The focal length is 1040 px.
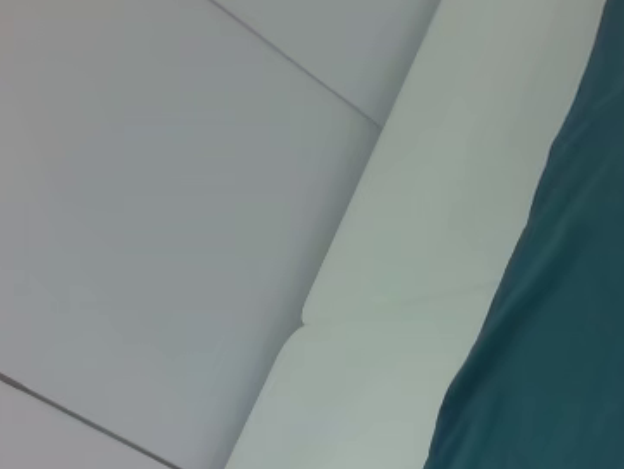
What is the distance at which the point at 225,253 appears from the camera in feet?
3.031

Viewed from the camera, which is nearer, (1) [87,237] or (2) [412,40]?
(1) [87,237]

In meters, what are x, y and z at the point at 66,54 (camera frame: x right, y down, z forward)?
(-0.197, -0.144, 0.868)

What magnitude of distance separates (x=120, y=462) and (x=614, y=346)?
18.83 inches

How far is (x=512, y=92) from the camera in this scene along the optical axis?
2.626ft

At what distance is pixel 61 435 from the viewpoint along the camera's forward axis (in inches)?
33.31

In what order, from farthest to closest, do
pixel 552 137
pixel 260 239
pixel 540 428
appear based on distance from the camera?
1. pixel 260 239
2. pixel 552 137
3. pixel 540 428

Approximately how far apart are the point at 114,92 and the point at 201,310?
0.196 metres

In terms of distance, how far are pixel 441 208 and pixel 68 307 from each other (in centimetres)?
31.1

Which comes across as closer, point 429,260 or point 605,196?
point 605,196

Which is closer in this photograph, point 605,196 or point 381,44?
point 605,196

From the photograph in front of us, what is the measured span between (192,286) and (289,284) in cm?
9.3

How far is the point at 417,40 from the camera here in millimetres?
1038

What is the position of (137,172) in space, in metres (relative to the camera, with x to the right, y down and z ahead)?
(-0.146, -0.052, 0.891)

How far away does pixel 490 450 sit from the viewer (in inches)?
22.00

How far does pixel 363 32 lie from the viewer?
1.010 m

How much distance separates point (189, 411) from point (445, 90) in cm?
35.5

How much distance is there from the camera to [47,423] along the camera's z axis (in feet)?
2.761

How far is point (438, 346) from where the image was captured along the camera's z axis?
0.684 meters

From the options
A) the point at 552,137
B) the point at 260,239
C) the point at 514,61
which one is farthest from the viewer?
the point at 260,239

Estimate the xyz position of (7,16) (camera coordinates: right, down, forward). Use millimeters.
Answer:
(-237, -169, 847)

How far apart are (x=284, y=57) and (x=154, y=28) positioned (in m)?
0.125

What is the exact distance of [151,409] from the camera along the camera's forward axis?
2.892ft
